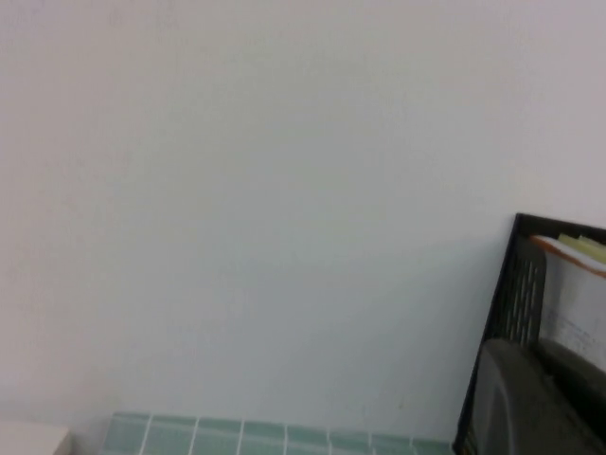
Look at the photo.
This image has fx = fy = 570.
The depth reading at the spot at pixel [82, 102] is 481 mm.
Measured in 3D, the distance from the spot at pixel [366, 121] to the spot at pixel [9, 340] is 386 mm.
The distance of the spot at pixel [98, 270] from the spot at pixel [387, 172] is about 276 mm.
